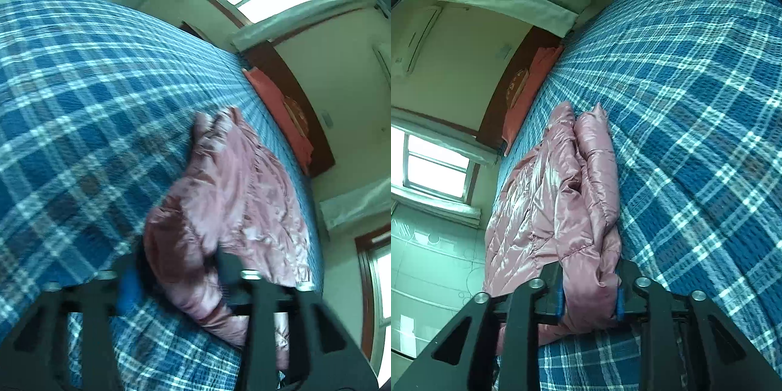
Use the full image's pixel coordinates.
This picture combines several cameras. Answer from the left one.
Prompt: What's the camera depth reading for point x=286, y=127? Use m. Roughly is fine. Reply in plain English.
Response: I'd say 1.4 meters.

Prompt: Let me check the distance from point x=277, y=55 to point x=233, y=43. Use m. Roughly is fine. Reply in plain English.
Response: My estimate is 0.5 meters.

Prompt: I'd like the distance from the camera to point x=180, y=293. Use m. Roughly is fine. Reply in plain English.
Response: 0.1 meters or so.

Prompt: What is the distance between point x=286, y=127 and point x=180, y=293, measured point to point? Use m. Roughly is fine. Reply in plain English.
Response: That's roughly 1.6 meters.

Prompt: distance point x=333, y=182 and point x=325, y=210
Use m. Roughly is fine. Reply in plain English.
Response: Approximately 1.0 meters.

